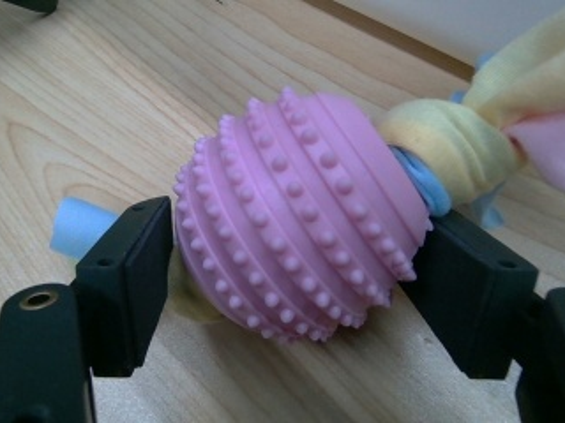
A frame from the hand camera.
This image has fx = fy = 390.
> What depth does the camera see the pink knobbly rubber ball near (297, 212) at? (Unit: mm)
It's about 64 mm away.
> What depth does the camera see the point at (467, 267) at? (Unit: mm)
It's about 73 mm away.
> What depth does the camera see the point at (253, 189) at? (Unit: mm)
It's about 67 mm away.
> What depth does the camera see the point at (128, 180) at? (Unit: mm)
It's about 133 mm away.
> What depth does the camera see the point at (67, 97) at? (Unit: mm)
It's about 153 mm away.
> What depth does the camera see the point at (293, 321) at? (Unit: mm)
It's about 73 mm away.
